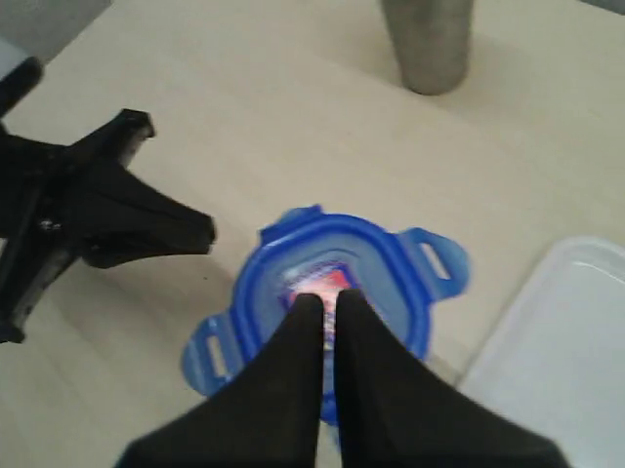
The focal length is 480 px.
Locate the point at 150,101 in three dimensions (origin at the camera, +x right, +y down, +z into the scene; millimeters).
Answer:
(-178, -125, 538)

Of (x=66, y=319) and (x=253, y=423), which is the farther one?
(x=66, y=319)

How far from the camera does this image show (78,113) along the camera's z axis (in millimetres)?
558

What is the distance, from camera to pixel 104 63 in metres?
0.585

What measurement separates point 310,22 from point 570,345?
40.2 centimetres

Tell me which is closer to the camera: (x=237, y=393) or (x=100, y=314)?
(x=237, y=393)

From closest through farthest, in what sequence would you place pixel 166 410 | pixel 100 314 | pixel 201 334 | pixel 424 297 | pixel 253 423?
1. pixel 253 423
2. pixel 424 297
3. pixel 201 334
4. pixel 166 410
5. pixel 100 314

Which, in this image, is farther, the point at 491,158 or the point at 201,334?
the point at 491,158

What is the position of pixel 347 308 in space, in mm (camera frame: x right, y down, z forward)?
(8, 20, 103)

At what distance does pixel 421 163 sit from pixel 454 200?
46 millimetres

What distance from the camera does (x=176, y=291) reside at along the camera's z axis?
0.425 m

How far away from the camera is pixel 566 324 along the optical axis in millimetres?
339

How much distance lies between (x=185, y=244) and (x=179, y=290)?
18.6cm

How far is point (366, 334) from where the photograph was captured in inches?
3.60

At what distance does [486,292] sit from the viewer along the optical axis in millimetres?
361

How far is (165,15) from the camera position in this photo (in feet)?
1.956

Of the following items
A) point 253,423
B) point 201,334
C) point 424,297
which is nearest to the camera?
point 253,423

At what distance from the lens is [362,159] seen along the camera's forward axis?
1.436 feet

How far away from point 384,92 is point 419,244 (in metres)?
0.290

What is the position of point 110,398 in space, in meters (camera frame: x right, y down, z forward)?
(-0.164, 0.150, 0.396)

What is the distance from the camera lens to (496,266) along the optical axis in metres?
0.368

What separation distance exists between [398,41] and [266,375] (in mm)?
381

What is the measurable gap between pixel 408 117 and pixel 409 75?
0.037 m
